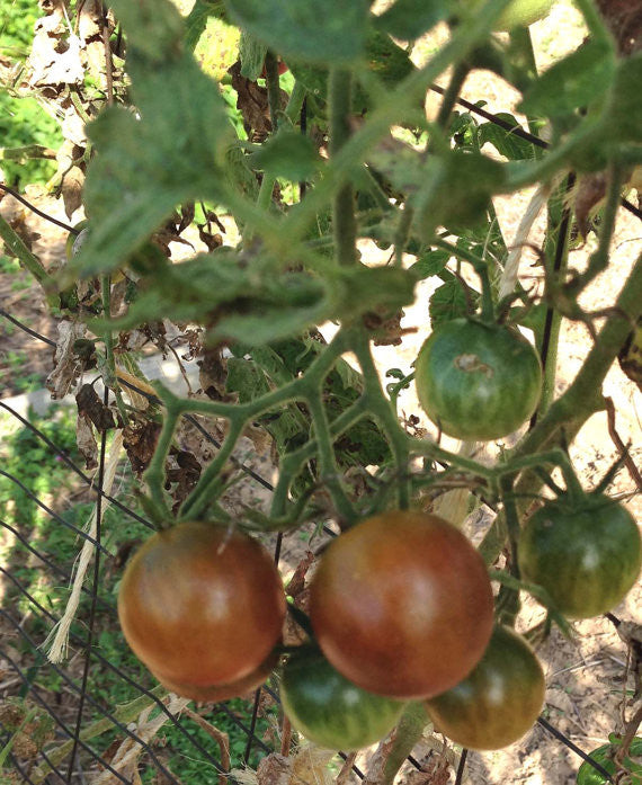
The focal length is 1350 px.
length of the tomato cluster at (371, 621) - 0.09 m
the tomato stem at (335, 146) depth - 0.23 m
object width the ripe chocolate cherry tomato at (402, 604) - 0.03 m
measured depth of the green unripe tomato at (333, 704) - 0.26 m
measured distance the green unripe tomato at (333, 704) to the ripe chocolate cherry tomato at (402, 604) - 0.04 m
